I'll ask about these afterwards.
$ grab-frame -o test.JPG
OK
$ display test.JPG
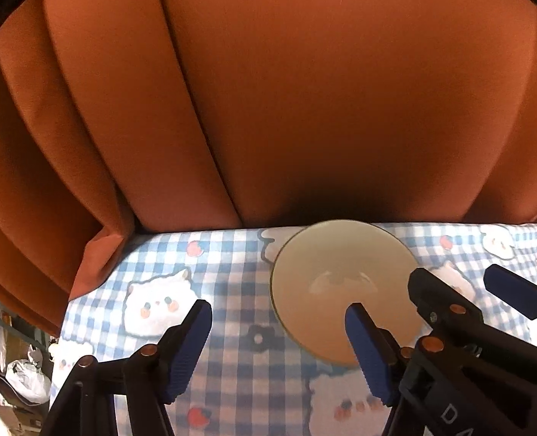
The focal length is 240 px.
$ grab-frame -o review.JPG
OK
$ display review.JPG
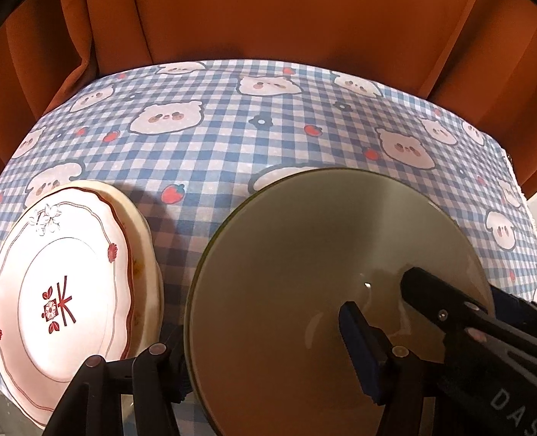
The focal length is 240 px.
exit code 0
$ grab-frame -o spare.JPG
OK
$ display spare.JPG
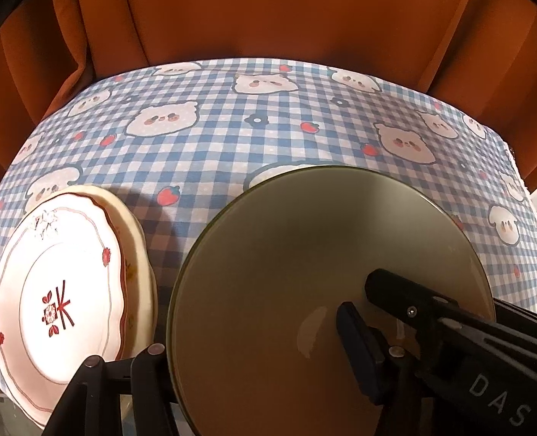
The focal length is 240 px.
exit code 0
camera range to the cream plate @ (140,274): 12 cm.
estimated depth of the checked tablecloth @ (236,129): 26 cm.
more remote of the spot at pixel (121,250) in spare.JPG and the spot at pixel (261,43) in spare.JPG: The spot at pixel (261,43) in spare.JPG.
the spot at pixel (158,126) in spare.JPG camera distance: 26 cm.
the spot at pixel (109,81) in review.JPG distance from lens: 35 cm.
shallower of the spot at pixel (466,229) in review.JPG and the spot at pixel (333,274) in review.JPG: The spot at pixel (333,274) in review.JPG.
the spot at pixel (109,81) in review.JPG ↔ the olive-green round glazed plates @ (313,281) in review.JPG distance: 54 cm.
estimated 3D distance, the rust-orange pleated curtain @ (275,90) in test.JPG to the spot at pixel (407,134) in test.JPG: 13 cm.
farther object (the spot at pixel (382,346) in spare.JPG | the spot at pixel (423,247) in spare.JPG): The spot at pixel (423,247) in spare.JPG.
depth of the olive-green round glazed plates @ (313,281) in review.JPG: 11 cm.
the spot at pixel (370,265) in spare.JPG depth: 11 cm.
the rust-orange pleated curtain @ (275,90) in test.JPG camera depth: 16 cm.
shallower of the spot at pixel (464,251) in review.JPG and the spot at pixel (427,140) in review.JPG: The spot at pixel (464,251) in review.JPG.
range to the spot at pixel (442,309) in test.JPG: 6 cm.
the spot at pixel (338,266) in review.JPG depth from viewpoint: 11 cm.
